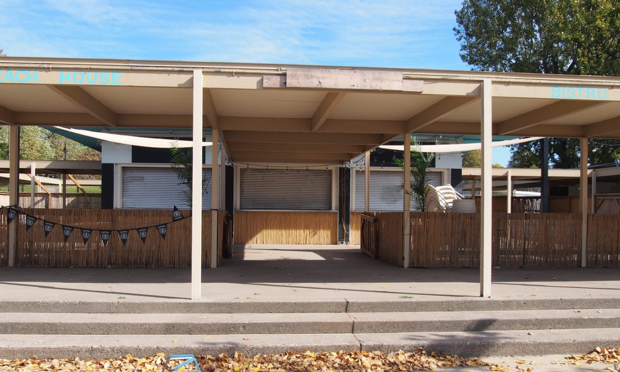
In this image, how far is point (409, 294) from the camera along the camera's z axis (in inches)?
279

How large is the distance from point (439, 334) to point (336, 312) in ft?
4.24

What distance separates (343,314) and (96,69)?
459 centimetres

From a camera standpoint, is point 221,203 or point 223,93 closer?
point 223,93

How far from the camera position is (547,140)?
51.0ft

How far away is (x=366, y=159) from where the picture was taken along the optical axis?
531 inches

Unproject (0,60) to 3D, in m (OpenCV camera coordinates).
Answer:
(-4.15, -1.68, 6.73)

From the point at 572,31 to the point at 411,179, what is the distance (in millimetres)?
11078

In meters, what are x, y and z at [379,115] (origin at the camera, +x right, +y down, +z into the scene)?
(1.34, -1.35, 9.72)

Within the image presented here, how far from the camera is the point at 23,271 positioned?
28.9 feet

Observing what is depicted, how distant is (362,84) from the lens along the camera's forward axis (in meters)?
6.92

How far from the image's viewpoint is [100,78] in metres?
6.75

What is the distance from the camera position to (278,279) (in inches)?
328

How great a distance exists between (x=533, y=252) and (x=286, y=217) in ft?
26.7

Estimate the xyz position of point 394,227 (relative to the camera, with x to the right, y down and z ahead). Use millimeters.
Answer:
(1765, 880, 10623)

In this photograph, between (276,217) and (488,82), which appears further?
(276,217)

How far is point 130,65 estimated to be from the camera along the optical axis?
270 inches

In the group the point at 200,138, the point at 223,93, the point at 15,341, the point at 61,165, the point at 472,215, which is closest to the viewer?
the point at 15,341

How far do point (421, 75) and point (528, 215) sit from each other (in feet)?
15.3

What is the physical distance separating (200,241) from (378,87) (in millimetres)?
3188

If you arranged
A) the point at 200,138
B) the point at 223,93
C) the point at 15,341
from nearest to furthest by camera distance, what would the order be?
1. the point at 15,341
2. the point at 200,138
3. the point at 223,93

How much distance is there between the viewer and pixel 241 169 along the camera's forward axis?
16422mm
